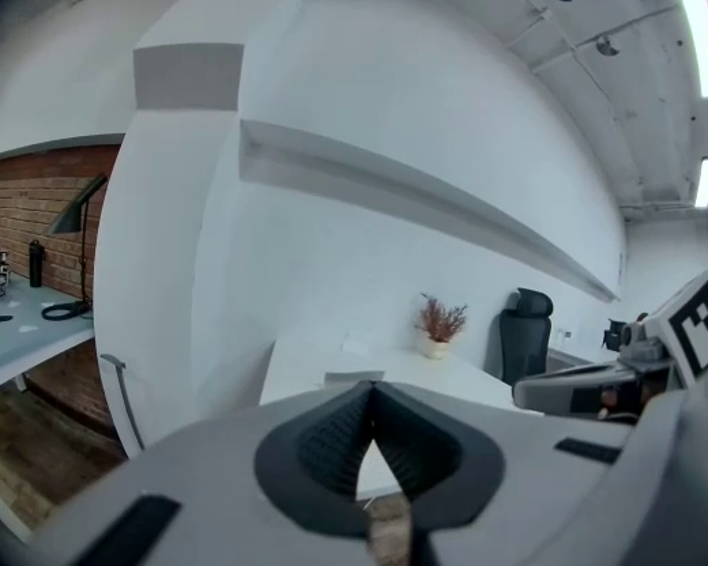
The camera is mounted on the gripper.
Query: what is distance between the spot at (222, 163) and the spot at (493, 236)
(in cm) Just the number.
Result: 127.5
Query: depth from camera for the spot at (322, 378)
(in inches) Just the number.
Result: 21.2
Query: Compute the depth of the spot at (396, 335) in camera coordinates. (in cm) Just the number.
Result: 88.0
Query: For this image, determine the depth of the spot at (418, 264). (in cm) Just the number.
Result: 87.8
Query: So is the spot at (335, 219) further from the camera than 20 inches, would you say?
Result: Yes.
